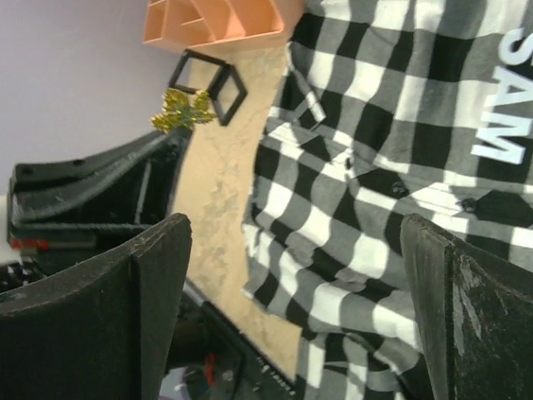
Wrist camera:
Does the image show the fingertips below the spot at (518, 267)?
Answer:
No.
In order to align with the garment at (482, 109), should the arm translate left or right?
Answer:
Right.
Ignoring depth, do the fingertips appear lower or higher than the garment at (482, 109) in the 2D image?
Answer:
Lower.
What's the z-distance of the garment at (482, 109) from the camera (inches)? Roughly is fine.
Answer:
13 inches.
